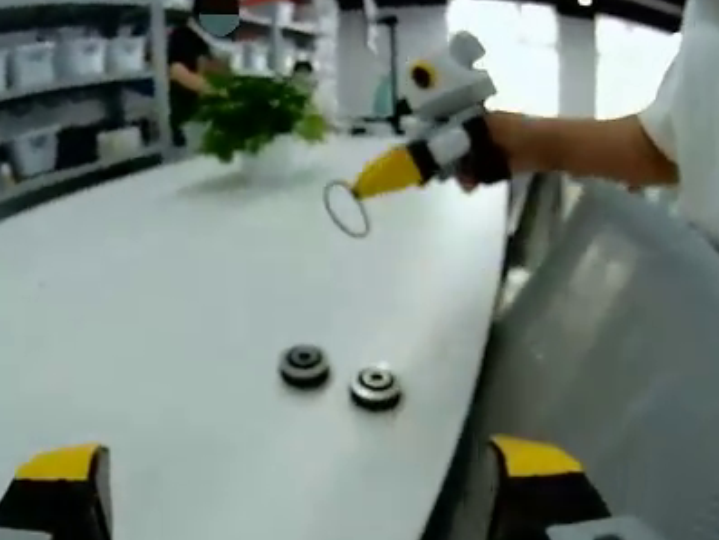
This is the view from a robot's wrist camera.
**Can you tell how far point [397, 504] is from the camera?
A. 33 cm
B. 22 cm**
B. 22 cm

**closer one? point [133, 33] / point [53, 136]
A. point [133, 33]
B. point [53, 136]**
B. point [53, 136]

**Camera-to-point [105, 435] range?
A. 50 cm
B. 23 cm
C. 11 cm
D. 5 cm**
B. 23 cm

**Point [446, 78] and point [115, 504]: which one is nearer to the camera?
A. point [115, 504]
B. point [446, 78]**
A. point [115, 504]

**I'd like to know the distance between point [105, 435] and point [553, 84].
A. 1600 cm
B. 309 cm
C. 925 cm
D. 534 cm**
D. 534 cm

**Point [446, 78] from point [53, 136], distance?
A. 518 cm
B. 237 cm
C. 1133 cm**
B. 237 cm

**Tell me the distance between the camera and point [553, 84].
A. 409 cm
B. 243 cm
C. 86 cm
D. 145 cm**
A. 409 cm

**Let me check the distance from point [133, 33] to point [115, 504].
A. 180 cm
B. 309 cm**
B. 309 cm

